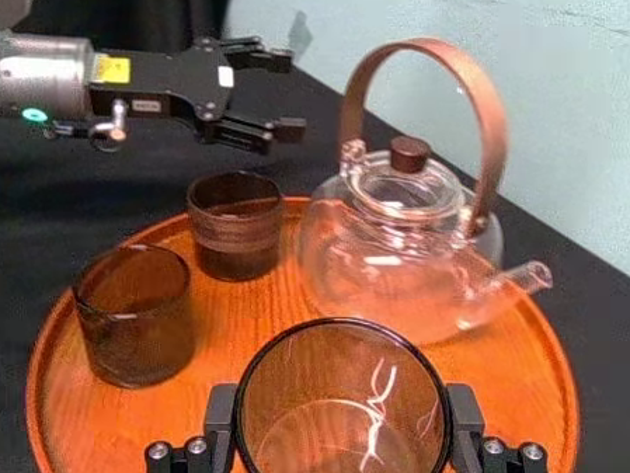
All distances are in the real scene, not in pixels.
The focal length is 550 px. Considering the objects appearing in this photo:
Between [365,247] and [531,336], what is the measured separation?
0.458 feet

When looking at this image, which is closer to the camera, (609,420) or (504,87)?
(609,420)

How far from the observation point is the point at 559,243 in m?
0.495

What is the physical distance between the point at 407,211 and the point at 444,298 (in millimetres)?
59

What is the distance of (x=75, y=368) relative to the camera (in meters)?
0.340

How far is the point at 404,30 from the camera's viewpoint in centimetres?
64.2

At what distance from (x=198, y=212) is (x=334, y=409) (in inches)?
8.76

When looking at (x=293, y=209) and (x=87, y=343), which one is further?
(x=293, y=209)

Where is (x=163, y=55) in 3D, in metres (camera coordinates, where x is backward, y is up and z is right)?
(-0.408, 0.134, -0.112)

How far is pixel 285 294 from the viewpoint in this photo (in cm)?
41.2

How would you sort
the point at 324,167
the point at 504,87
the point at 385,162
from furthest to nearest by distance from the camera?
the point at 324,167 → the point at 504,87 → the point at 385,162

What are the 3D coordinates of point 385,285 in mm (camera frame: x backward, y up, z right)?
(-347, -31, 44)

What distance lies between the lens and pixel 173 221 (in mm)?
460

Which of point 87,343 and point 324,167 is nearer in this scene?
point 87,343

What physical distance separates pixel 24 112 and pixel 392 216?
0.258m

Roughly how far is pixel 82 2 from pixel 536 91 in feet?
2.609

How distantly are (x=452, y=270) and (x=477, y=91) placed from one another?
109 mm

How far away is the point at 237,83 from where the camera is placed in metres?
0.797

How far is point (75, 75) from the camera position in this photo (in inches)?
14.51

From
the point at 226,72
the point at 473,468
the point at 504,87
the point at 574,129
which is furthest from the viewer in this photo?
the point at 504,87

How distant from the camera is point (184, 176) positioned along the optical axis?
0.559m

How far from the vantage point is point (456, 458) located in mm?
162

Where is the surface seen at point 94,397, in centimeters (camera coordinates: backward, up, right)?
(-32.3, -9.4, -12.9)
